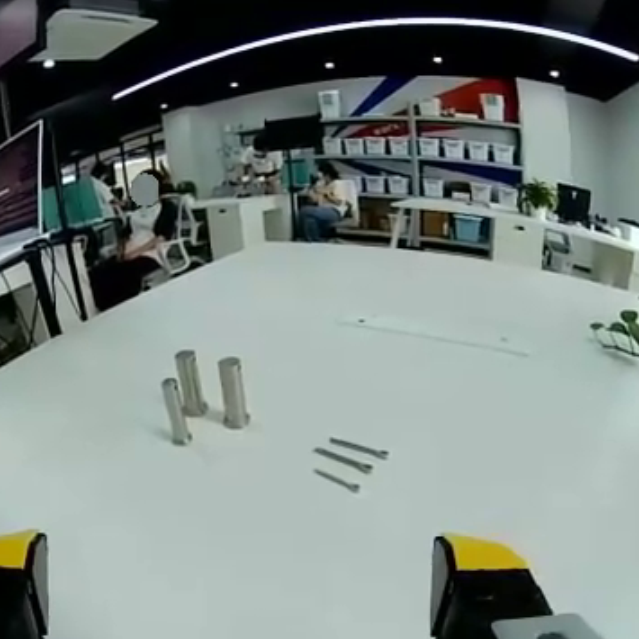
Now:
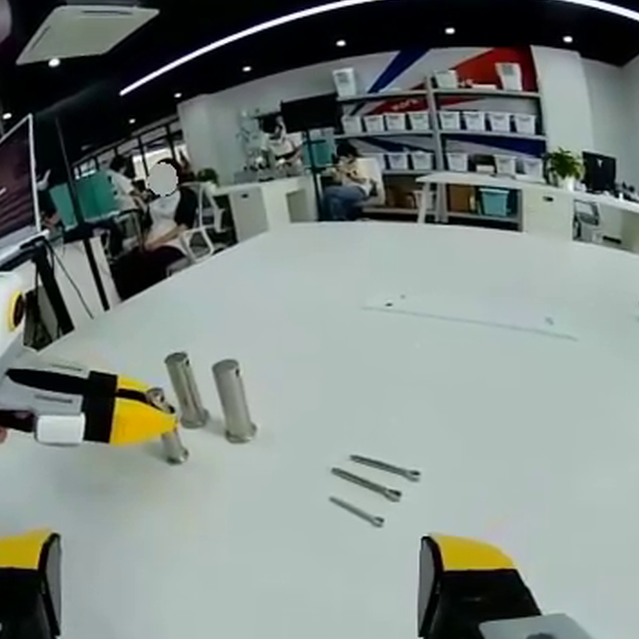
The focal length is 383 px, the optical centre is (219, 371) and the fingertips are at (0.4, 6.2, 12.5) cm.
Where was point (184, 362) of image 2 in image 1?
[191, 359]
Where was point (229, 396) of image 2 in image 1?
[229, 389]
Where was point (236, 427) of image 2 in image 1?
[234, 415]
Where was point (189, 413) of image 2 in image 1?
[192, 403]
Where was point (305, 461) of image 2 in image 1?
[293, 444]
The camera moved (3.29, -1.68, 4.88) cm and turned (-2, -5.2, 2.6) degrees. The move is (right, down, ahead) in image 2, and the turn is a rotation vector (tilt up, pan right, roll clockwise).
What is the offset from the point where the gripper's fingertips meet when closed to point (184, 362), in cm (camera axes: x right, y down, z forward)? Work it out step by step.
In image 1: (191, 359)
Lens distortion: small
With the camera's turn undone = (191, 359) rotated by (2, 5.2, -2.6) degrees = (225, 346)
Disparity in x = 225 - 184 = 41 px
Pixels from centre = 225 - 219 = 6 px
Depth = (focal length * move right - pixels from centre * move ahead) / disparity = (383 * 3.29 - 6 * 4.88) / 41 = (1260.07 - 29.28) / 41 = 1230.79 / 41 = 30.0 cm
Right of the camera = (x - centre x) * depth / focal length = (184 - 219) * 30.0 / 383 = -2.7 cm
Down from the camera = (y - centre y) * depth / focal length = (362 - 371) * 30.0 / 383 = -0.7 cm
From the fingertips = (right, down, depth) - fingertips = (-2.7, -0.7, 30.0) - (0.4, 6.2, 12.5) = (-3.1, -6.9, 17.5) cm
Between the fingers? no
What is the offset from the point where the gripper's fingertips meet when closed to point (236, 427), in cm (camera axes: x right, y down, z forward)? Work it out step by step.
In image 1: (234, 415)
Lens distortion: small
With the camera's turn undone = (234, 415) rotated by (2, 5.2, -2.6) degrees = (271, 400)
Disparity in x = 271 - 236 = 35 px
Pixels from centre = 271 - 219 = 52 px
Depth = (focal length * move right - pixels from centre * move ahead) / disparity = (383 * 3.29 - 52 * 4.88) / 35 = (1260.07 - 253.76) / 35 = 1006.31 / 35 = 28.8 cm
Right of the camera = (x - centre x) * depth / focal length = (236 - 219) * 28.8 / 383 = 1.3 cm
Down from the camera = (y - centre y) * depth / focal length = (427 - 371) * 28.8 / 383 = 4.2 cm
From the fingertips = (right, down, depth) - fingertips = (1.3, 4.2, 28.8) - (0.4, 6.2, 12.5) = (0.9, -2.0, 16.3) cm
Between the fingers? no
